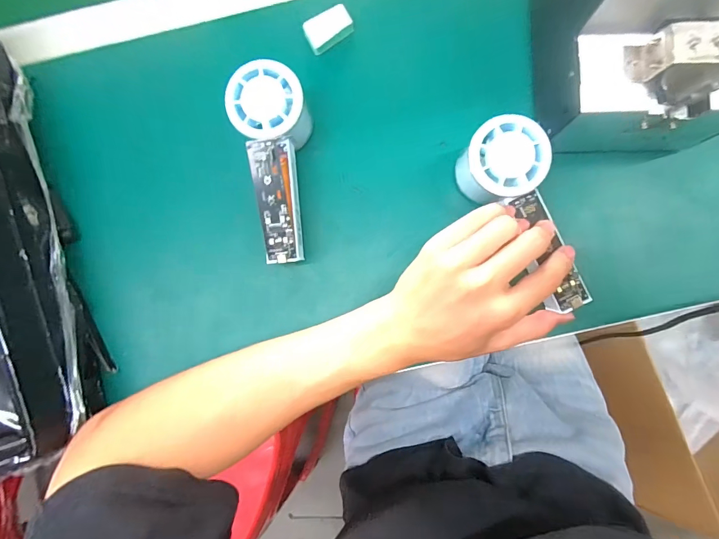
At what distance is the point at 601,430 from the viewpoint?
18.07 inches

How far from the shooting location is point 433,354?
290 millimetres

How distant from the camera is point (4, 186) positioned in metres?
0.308

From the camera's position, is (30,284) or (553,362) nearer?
(30,284)

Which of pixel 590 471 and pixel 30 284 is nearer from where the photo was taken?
pixel 30 284

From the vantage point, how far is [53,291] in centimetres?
31.5

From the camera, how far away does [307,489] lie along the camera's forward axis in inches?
43.65

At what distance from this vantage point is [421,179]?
1.158ft

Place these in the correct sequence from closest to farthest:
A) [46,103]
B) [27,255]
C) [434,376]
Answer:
[27,255] < [46,103] < [434,376]

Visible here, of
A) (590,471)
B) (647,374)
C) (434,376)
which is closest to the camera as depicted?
(590,471)

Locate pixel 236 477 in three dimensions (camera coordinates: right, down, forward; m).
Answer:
(-0.181, 0.306, 0.584)

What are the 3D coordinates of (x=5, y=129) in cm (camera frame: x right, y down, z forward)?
(-29.6, -11.8, 32.7)

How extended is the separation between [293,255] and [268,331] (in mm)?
80

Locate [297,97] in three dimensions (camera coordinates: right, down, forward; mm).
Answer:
(-46, -130, 291)

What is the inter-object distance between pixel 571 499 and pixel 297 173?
42.5 centimetres

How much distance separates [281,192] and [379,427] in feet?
1.129

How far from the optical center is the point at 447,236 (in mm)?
269

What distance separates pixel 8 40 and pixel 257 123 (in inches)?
10.82

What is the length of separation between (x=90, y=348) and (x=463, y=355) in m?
0.302

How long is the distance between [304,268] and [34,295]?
0.204 metres

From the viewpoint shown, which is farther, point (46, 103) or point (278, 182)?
point (46, 103)

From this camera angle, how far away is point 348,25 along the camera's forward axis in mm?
341

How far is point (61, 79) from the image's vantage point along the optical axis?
35.8cm
